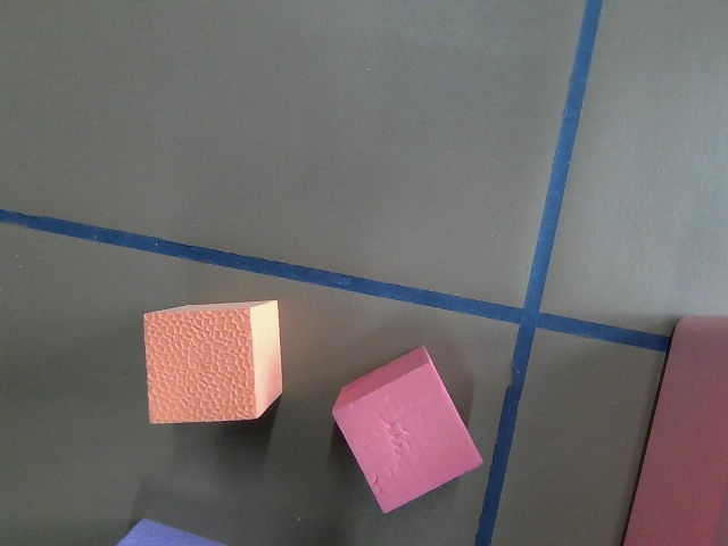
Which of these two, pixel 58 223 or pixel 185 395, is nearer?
pixel 185 395

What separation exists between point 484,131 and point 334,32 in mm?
114

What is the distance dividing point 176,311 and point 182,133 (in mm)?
123

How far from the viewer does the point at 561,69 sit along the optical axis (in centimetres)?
32.9

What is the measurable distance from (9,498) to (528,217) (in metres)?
0.392

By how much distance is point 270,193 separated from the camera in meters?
0.340

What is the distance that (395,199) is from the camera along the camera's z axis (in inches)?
13.23

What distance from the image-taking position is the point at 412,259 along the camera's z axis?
1.102 feet

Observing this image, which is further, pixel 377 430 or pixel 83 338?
pixel 83 338

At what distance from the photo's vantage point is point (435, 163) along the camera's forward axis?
13.16 inches

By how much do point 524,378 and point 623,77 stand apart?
0.197 meters

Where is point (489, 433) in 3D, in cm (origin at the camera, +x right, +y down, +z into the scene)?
(7.9, 10.4, 33.6)

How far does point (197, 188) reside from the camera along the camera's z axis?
0.343 meters

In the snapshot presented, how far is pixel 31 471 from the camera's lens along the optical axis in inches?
13.86

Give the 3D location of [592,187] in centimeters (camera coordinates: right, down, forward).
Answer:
(14.2, -5.3, 32.9)

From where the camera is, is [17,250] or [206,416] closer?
[206,416]

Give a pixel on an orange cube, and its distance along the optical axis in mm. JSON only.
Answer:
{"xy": [213, 361], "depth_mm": 282}

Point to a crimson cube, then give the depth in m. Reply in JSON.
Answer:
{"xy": [406, 430], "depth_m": 0.280}

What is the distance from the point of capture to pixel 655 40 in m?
0.325
